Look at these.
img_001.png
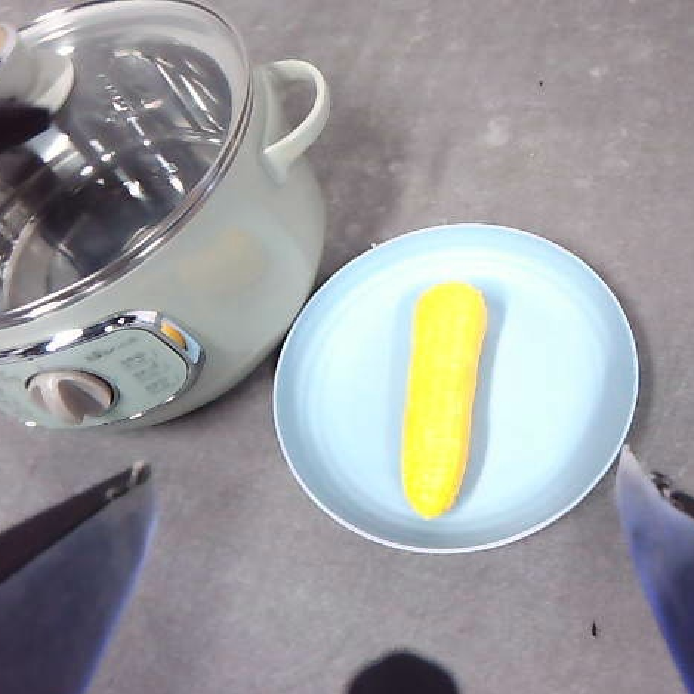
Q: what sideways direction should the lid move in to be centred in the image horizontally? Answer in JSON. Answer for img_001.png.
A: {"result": "right"}
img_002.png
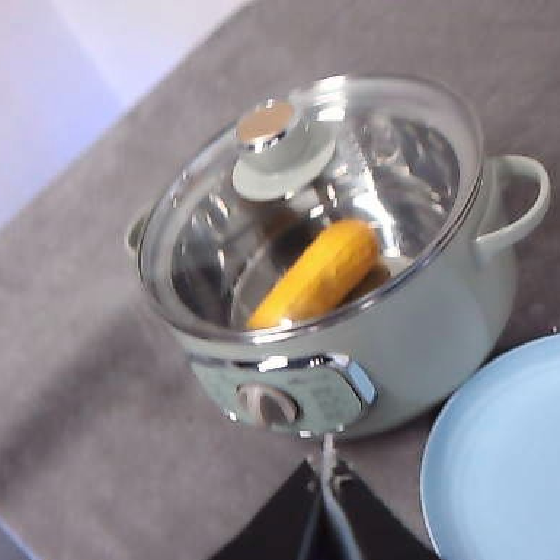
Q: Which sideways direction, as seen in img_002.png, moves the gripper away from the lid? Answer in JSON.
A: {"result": "left"}
